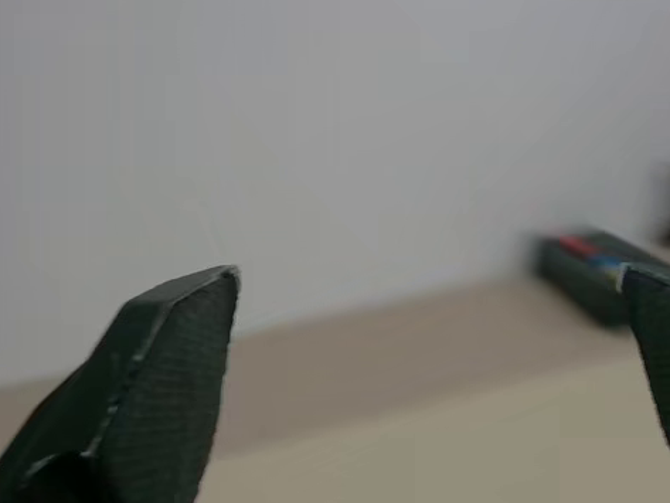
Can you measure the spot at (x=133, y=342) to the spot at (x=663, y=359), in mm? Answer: 78 mm
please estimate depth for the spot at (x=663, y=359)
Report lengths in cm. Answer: 8.5 cm
